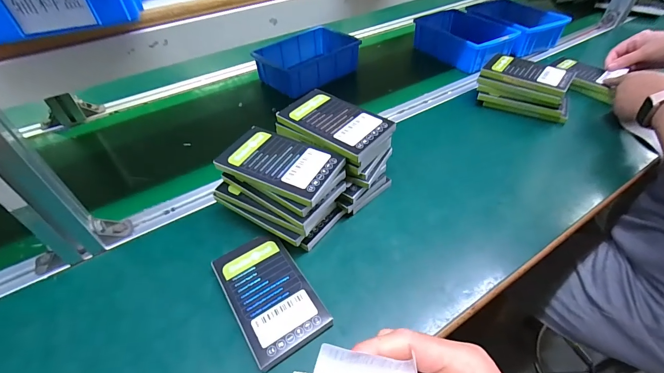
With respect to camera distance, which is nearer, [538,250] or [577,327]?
[538,250]

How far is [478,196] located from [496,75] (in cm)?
24.0

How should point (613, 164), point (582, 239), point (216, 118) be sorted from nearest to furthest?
point (613, 164), point (582, 239), point (216, 118)

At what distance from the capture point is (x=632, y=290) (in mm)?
484

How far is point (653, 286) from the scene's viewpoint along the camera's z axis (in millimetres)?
464

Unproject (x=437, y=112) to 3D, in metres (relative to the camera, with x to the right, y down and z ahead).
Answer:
(0.190, -0.134, 0.585)

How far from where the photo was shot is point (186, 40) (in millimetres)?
349

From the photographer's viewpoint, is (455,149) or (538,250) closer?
(538,250)

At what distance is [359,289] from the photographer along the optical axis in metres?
0.352

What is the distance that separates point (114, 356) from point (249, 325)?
132 millimetres

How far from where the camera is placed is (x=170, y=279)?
14.48 inches

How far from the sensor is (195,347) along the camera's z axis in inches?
12.33

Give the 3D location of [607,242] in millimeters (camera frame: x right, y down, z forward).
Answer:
(471, 96, 552)

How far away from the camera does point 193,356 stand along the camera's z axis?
1.011ft

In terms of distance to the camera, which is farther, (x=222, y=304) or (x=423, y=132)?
(x=423, y=132)

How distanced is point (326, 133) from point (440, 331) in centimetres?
24.6

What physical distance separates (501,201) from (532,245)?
0.077m

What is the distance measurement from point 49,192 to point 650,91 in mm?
768

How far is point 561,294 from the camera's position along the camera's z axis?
0.560 metres

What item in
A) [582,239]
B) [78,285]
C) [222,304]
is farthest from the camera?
[582,239]

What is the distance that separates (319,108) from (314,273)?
0.684 ft

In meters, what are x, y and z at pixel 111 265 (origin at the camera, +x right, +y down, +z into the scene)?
(-0.265, 0.095, 0.388)

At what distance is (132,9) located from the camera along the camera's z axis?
0.283 metres
